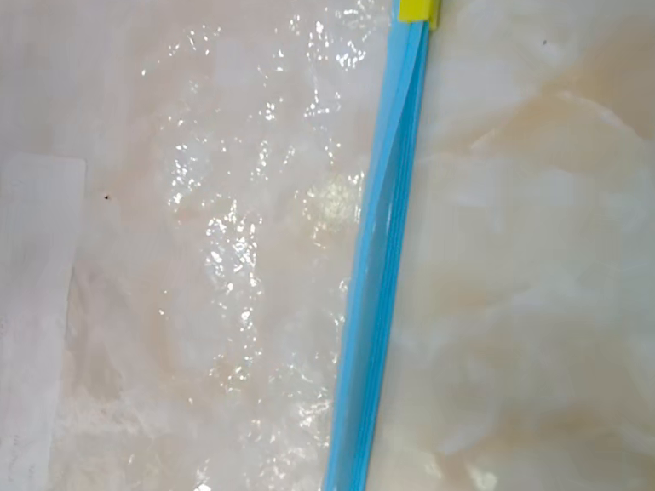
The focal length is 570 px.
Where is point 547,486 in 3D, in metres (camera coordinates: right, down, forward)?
(0.057, 0.058, 0.140)

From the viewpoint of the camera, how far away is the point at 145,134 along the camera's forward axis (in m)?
0.221

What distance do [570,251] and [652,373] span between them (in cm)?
3.4

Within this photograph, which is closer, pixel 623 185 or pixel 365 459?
pixel 623 185

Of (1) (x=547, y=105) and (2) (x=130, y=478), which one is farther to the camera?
(2) (x=130, y=478)

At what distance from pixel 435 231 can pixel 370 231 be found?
0.019 meters

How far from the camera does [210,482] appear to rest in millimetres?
190

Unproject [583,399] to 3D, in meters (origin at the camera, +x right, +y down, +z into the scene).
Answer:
(0.065, 0.037, 0.139)

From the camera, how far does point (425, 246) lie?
6.46 inches

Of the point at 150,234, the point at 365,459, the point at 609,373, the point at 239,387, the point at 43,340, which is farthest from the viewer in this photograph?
the point at 43,340

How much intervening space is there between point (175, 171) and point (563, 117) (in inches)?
5.15

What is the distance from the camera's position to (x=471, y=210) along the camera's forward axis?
159mm

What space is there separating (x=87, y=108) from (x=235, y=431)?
134mm

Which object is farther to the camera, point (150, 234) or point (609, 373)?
point (150, 234)

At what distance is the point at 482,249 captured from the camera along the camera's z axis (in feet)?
0.512

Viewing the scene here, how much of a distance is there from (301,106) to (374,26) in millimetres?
32

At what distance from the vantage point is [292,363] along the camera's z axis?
7.08 inches

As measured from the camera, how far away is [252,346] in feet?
0.617

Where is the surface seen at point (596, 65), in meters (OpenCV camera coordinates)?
(0.069, -0.042, 0.148)

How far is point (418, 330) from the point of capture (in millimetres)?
162

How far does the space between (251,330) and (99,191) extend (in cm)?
8.7

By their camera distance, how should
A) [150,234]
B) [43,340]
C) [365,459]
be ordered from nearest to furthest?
[365,459] → [150,234] → [43,340]

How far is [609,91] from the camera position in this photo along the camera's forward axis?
0.146m
